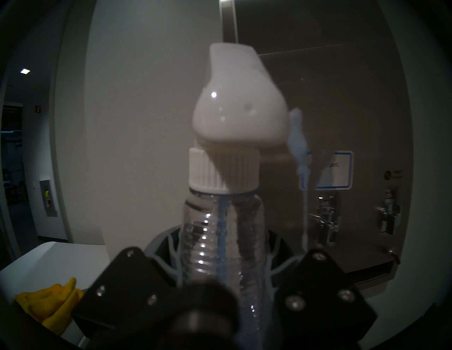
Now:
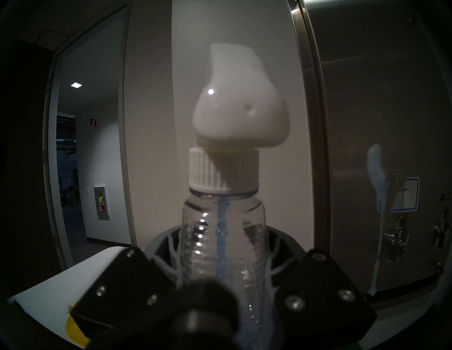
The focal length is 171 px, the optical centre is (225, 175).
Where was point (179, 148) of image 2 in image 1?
[88, 125]
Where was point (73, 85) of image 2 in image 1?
[22, 71]
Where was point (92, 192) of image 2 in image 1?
[38, 186]
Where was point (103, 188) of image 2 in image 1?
[48, 182]
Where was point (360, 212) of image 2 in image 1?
[278, 189]
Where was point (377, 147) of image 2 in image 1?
[297, 115]
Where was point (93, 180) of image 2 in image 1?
[38, 172]
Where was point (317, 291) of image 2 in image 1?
on the gripper
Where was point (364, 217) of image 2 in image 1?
[283, 195]
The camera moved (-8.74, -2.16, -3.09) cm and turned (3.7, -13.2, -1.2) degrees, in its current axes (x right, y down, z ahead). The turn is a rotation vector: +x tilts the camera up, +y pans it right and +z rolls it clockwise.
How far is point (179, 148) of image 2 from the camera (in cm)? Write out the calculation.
In image 1: (88, 125)
Lens distortion: too large to triangulate
Estimated depth ≈ 39.0 cm
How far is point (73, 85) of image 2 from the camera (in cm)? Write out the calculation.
In image 1: (22, 71)
Lens distortion: too large to triangulate
Estimated depth ≈ 205.2 cm
